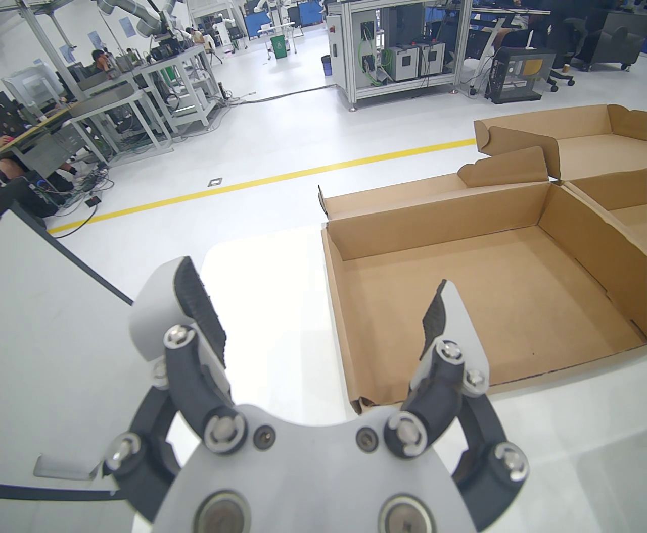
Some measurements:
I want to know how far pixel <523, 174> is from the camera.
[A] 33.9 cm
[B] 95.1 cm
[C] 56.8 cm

A

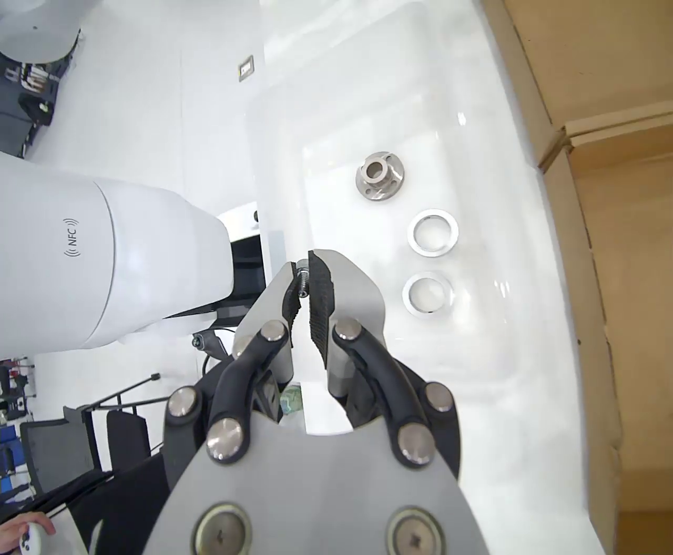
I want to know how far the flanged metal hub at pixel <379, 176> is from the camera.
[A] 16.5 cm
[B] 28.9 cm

B

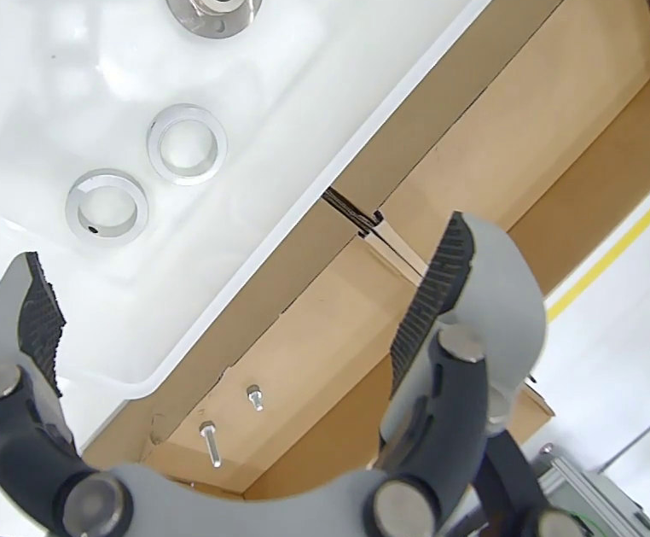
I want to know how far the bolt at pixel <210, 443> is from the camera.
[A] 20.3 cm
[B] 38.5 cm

B

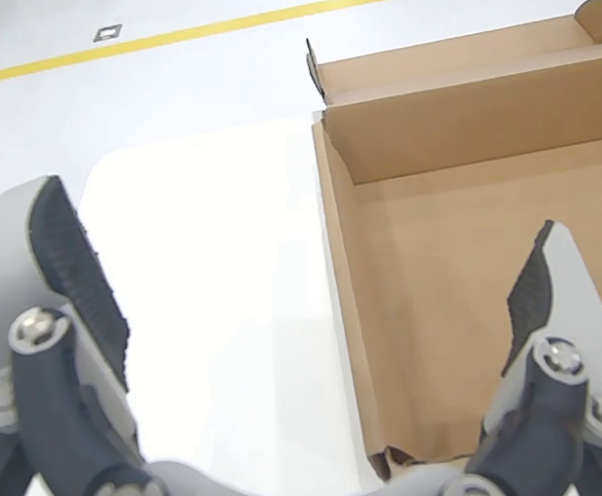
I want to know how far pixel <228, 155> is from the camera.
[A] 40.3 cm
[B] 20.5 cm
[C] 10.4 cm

A

